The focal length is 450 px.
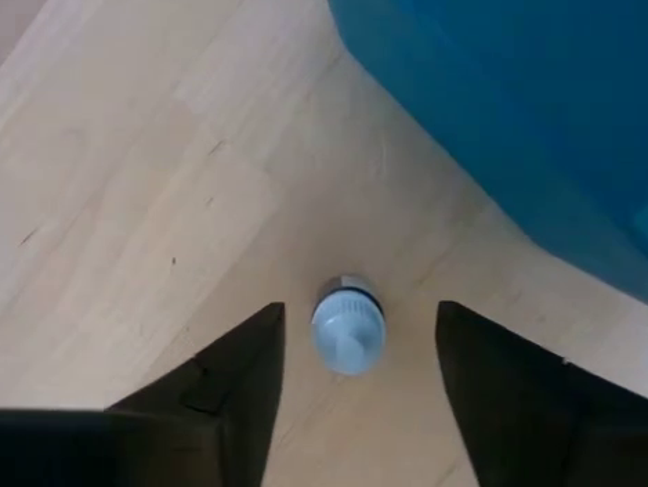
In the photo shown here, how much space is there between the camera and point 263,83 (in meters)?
0.137

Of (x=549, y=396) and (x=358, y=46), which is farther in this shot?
(x=358, y=46)

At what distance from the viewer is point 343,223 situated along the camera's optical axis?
14.0 centimetres

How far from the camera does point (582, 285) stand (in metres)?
0.142

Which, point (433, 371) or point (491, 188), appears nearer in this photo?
point (433, 371)

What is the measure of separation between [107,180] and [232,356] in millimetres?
92

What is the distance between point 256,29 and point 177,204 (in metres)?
0.059

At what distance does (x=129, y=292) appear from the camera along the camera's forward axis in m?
0.140

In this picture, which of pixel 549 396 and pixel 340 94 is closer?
pixel 549 396

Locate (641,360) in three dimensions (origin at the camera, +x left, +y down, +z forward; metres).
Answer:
(-0.100, 0.037, 0.143)

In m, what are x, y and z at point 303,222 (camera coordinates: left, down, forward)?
(0.007, -0.007, 0.140)

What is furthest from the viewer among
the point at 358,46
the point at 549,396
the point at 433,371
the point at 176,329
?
the point at 176,329

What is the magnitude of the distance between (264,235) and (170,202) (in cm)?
3.1

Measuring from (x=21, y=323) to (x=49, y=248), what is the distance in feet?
0.087

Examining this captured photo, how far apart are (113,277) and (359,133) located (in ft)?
0.295

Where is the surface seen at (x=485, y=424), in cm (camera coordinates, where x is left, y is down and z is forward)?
(-2.4, 2.7, 6.8)

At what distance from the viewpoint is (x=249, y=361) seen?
72 millimetres

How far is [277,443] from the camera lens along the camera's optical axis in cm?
14.4

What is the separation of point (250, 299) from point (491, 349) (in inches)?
3.21

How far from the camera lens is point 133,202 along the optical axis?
13.9 cm

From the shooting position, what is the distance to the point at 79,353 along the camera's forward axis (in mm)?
141

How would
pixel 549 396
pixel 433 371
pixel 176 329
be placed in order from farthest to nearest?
pixel 176 329 > pixel 433 371 > pixel 549 396

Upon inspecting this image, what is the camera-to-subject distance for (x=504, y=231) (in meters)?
0.140
